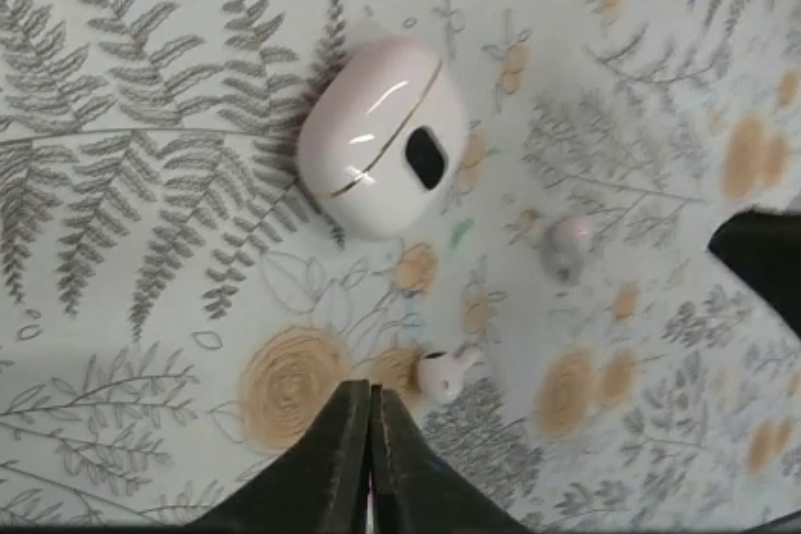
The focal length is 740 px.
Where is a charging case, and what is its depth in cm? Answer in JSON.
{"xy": [381, 136], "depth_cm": 19.3}
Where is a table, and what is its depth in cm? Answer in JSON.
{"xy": [14, 80], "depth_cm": 15.5}
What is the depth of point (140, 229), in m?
0.180
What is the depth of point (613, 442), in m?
0.363
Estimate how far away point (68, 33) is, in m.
0.160
